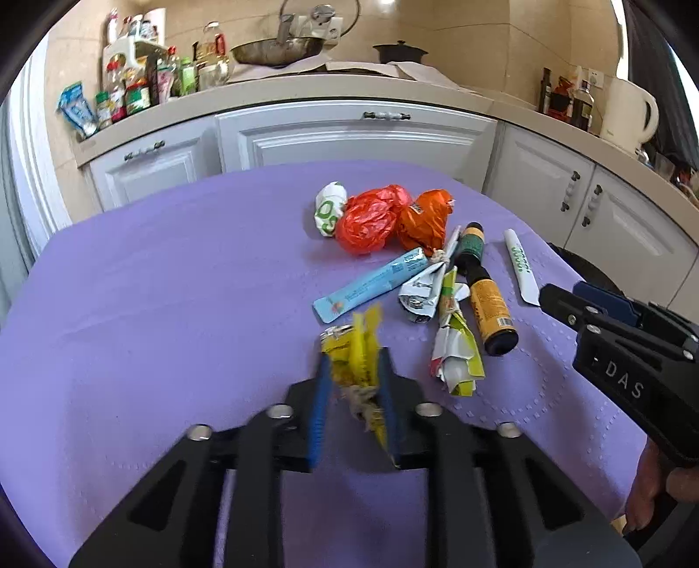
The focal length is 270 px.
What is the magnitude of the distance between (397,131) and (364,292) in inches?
22.83

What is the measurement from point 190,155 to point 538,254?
0.696m

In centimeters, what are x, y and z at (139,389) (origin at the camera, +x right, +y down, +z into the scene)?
(-13.5, 6.1, 12.0)

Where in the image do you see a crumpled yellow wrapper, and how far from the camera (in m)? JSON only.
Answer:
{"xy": [356, 356], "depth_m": 0.124}

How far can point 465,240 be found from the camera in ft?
0.691

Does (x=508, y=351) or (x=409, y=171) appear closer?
(x=508, y=351)

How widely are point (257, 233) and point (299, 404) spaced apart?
0.204 meters

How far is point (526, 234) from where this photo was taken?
26.3cm

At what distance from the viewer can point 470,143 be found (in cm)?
64.5

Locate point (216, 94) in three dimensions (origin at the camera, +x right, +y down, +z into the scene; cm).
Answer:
(-30.1, -43.7, 41.0)

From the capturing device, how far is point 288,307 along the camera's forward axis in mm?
177

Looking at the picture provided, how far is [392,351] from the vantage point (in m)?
0.153

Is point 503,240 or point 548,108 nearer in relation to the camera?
point 503,240

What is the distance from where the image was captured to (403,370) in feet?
0.471

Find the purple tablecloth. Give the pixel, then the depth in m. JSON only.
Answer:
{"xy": [153, 306], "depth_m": 0.172}

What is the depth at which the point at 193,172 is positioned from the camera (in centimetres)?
51.8

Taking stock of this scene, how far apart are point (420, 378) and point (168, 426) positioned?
14.5 cm

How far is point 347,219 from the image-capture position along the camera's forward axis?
0.192 meters

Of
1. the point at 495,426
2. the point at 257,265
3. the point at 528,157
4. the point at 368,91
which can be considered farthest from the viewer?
the point at 528,157
